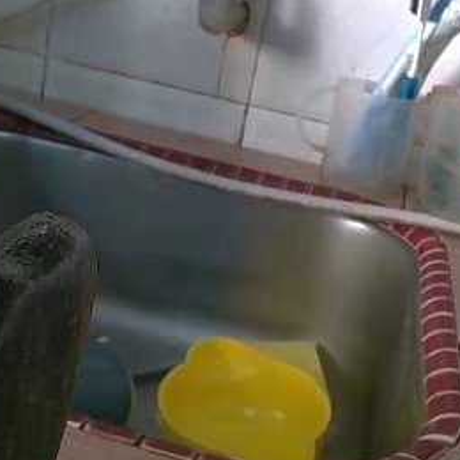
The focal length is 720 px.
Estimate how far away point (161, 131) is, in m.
0.621
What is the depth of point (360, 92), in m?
0.536
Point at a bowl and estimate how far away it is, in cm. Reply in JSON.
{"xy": [241, 404], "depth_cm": 45.1}
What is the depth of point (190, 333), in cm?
57.8
